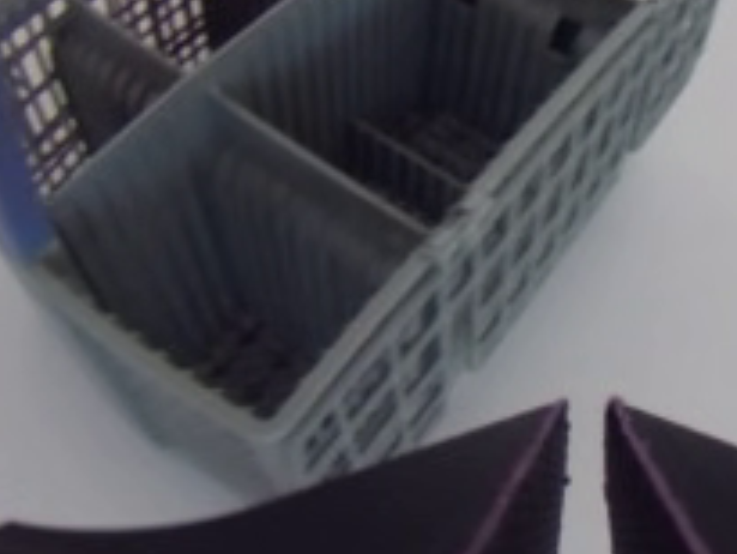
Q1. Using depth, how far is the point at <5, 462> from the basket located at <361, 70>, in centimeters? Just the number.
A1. 18.1

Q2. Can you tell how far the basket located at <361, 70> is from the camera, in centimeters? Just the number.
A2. 24.5

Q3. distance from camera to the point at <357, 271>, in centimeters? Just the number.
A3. 19.4

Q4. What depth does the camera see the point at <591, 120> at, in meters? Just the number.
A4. 0.206

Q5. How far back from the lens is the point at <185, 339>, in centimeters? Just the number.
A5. 24.0

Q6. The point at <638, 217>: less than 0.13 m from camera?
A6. no

